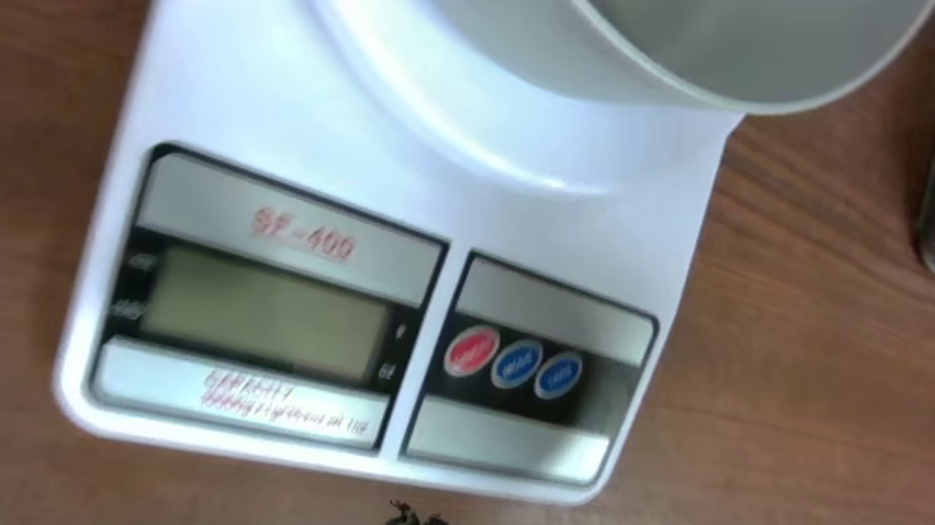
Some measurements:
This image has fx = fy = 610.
Query: Please work out how wide the display located at (230, 305) is.
a: 4 cm b: 2 cm
Result: b: 2 cm
Query: length the display located at (230, 305) please
a: 10 cm b: 5 cm
Result: b: 5 cm
